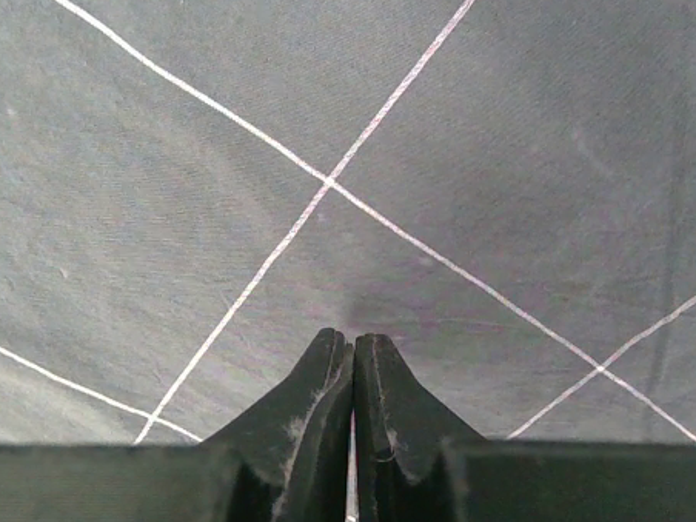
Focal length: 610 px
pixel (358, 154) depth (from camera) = 13cm.
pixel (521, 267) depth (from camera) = 14cm.
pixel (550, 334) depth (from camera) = 15cm.
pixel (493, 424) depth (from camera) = 17cm.
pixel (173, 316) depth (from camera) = 16cm.
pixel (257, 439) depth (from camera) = 8cm.
